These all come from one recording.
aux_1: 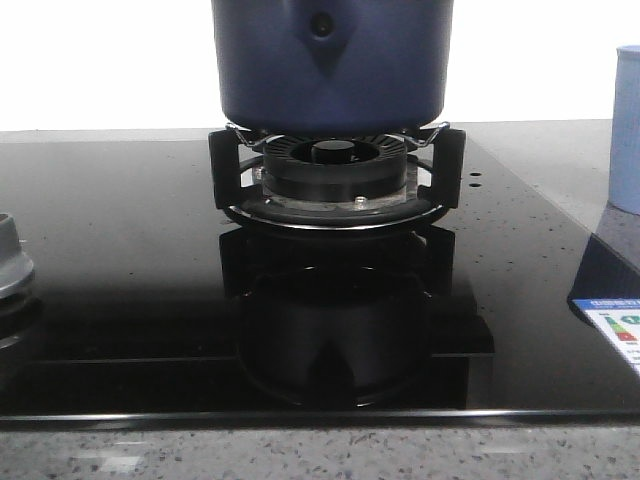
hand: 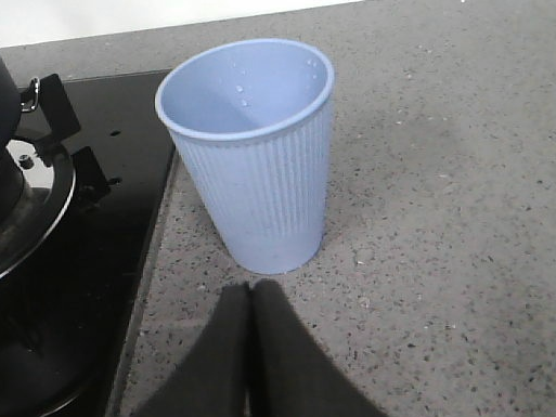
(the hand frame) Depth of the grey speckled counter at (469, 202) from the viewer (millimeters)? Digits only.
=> 314
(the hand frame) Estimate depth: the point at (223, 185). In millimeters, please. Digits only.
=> 239
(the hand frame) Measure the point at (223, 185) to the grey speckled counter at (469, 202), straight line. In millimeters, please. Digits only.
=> 155
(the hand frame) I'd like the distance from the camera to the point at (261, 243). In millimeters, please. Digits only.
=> 271
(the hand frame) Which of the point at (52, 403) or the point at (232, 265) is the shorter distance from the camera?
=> point at (52, 403)
